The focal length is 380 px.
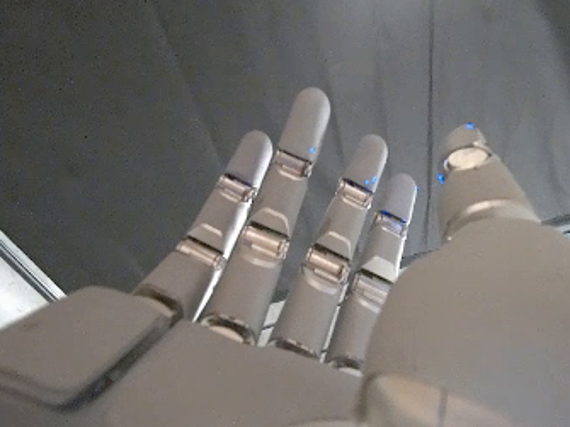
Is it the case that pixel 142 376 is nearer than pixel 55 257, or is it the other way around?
pixel 142 376

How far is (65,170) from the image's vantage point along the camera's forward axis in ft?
2.123

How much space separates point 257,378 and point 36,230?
0.762 meters

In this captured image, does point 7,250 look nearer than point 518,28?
No

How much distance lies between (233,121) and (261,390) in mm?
601

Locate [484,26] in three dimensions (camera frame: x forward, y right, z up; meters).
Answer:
(0.609, 0.322, 0.275)

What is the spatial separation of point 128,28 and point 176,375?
1.875 feet

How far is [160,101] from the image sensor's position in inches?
23.80

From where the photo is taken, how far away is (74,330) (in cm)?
6.7

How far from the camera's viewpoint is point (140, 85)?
0.590 m

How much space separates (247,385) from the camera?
6.3 cm

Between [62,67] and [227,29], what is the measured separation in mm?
224

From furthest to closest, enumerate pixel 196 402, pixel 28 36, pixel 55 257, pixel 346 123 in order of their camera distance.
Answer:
pixel 55 257 > pixel 346 123 > pixel 28 36 > pixel 196 402

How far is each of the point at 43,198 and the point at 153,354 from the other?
2.314 feet

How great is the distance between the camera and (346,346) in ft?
0.354

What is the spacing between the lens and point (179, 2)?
1.767 feet

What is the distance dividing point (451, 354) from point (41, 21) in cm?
62.6

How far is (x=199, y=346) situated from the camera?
0.070 meters

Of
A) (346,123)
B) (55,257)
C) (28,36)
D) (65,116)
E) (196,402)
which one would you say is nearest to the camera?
(196,402)

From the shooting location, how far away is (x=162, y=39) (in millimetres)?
560

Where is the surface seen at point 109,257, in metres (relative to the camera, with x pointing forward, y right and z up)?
(0.756, -0.329, -0.082)

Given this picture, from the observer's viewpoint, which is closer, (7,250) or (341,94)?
(341,94)

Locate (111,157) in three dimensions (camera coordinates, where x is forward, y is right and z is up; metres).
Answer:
(0.646, -0.270, 0.078)
